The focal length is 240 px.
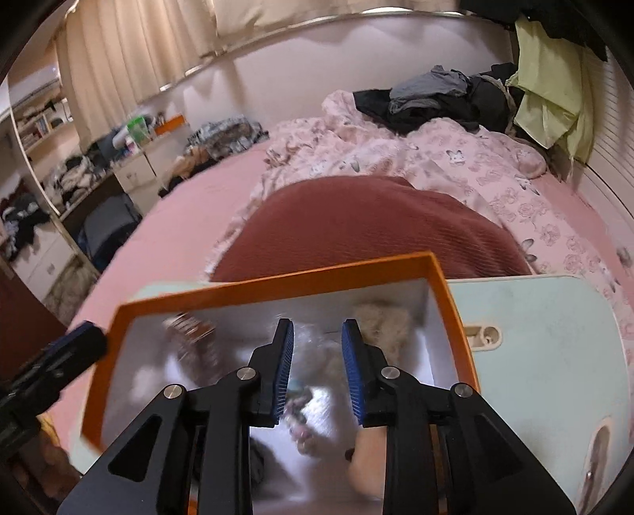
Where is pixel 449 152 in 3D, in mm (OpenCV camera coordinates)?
(334, -281, 495)

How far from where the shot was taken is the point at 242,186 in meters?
0.767

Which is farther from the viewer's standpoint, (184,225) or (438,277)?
(184,225)

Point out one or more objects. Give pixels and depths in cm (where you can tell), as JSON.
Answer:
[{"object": "dark red pillow", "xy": [365, 230], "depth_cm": 20.3}, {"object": "bead bracelet", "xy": [299, 420]}]

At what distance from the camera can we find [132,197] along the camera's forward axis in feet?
3.746

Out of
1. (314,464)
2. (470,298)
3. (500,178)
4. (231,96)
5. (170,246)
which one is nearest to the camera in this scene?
(314,464)

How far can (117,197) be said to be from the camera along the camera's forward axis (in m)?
1.235

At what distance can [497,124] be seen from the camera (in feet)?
1.894

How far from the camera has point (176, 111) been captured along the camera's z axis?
1.073m

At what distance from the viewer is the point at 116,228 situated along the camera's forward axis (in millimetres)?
1166

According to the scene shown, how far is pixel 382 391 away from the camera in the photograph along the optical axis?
7.1cm

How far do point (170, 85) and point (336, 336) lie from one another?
5.058 ft

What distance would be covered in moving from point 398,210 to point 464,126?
65.7 cm

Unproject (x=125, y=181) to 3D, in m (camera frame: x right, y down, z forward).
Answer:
(-1.121, -0.498, 1.055)

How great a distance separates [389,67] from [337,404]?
1.172m

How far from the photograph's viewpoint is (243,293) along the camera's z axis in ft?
0.443

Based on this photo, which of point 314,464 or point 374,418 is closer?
point 374,418

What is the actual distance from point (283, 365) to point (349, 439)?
73 millimetres
